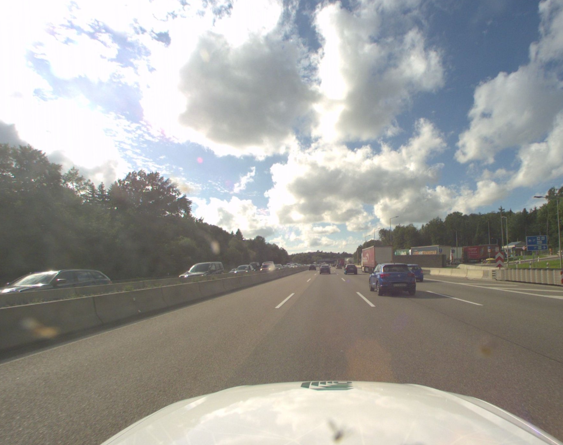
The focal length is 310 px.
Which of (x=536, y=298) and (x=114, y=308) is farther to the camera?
(x=536, y=298)

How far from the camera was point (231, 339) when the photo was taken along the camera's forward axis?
6492 mm

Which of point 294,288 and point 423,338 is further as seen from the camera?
point 294,288

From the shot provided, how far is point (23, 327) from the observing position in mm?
7002

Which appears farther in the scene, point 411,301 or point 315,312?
point 411,301

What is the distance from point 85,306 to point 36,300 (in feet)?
4.22

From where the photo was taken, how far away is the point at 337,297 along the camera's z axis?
1383 centimetres

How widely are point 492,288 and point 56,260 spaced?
2285 inches

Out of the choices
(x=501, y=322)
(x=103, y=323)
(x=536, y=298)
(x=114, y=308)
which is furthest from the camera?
(x=536, y=298)

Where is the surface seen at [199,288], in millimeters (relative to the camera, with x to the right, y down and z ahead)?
(-3924, 3275, 15797)

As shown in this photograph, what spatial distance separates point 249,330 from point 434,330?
4289 mm

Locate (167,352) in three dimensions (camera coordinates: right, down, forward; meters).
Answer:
(-2.02, 2.34, 5.75)

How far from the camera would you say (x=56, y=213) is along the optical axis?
54274mm

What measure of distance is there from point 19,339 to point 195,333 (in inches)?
129

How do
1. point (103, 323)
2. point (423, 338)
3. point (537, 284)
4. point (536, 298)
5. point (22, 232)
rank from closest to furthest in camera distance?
point (423, 338), point (103, 323), point (536, 298), point (537, 284), point (22, 232)

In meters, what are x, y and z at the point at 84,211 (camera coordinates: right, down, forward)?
(-36.62, -1.64, 65.81)

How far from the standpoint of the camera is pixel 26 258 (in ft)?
157

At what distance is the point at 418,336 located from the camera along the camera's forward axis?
5.87m

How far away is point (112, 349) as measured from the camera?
6312mm

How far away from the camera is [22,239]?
153 feet

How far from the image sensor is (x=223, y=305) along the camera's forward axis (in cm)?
1261

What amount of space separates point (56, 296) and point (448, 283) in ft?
69.0

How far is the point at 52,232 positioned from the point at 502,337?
60.6 m
